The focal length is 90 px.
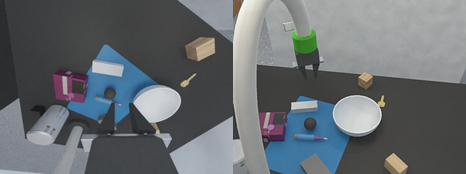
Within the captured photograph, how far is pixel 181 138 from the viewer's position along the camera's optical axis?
0.48m

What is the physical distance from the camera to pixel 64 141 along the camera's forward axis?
1.540 ft

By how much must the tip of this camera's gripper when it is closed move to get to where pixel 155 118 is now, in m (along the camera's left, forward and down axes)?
(-0.135, 0.173, 0.085)

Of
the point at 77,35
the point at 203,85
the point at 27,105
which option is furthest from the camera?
the point at 27,105

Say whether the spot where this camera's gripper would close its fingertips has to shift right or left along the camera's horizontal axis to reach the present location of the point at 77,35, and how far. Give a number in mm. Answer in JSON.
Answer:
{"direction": "left", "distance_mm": 105}

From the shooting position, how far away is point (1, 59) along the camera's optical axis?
0.41 metres

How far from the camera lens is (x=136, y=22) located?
0.20 meters

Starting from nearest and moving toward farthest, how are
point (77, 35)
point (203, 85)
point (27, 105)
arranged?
point (77, 35)
point (203, 85)
point (27, 105)

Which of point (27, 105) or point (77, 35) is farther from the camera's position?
point (27, 105)

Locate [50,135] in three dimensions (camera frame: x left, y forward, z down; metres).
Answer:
(0.189, 0.251, 0.141)

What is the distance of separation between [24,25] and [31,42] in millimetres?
37

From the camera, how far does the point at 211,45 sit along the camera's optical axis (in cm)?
19.9

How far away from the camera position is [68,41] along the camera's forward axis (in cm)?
22.0

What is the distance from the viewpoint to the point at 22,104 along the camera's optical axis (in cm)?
32.6

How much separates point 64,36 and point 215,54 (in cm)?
40.9

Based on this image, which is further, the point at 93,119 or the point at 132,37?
the point at 93,119

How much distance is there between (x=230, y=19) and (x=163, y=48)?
0.58m

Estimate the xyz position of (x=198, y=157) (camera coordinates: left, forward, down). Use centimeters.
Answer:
(-42.0, 44.8, 36.2)

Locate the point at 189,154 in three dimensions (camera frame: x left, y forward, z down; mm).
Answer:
(-404, 486, 378)

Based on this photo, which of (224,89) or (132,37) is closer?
(132,37)

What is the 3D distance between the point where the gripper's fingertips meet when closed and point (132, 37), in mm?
173

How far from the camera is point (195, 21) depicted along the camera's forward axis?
8.06 inches

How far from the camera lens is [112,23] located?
20.3 centimetres

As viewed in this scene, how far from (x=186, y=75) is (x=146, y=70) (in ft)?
0.44

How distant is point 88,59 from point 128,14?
14.5cm

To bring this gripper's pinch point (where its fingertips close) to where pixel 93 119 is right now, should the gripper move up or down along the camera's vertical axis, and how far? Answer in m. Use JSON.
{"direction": "down", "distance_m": 0.118}

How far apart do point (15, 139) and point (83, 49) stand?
281.7 cm
